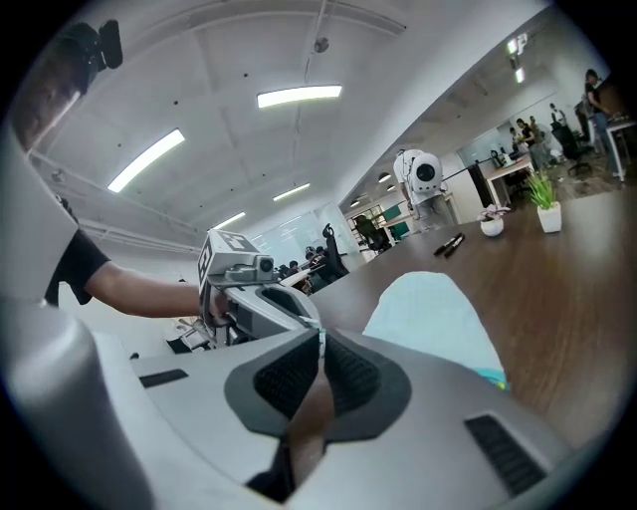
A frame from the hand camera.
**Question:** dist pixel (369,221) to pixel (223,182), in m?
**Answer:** 3.916 meters

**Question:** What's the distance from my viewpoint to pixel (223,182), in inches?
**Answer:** 134.5 inches

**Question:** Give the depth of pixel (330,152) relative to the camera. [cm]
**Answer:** 435.9 centimeters

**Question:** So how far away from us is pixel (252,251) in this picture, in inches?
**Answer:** 7.9 inches

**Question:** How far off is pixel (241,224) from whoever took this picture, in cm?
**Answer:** 516.3 centimeters

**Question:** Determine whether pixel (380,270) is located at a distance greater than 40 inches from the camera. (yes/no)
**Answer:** no

